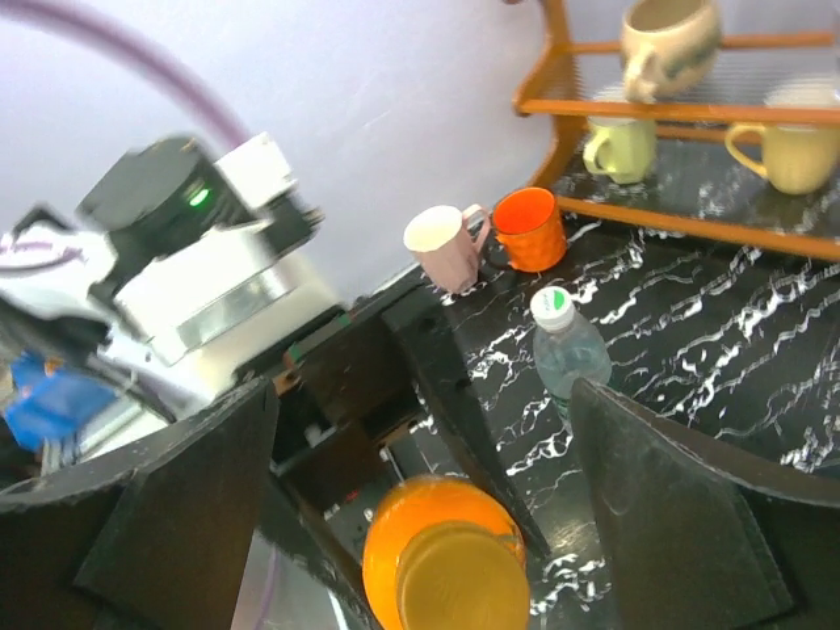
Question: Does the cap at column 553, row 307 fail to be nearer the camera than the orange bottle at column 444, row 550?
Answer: yes

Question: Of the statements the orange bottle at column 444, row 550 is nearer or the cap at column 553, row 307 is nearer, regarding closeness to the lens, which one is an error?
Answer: the cap is nearer

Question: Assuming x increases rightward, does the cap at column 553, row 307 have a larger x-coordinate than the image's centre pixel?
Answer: yes

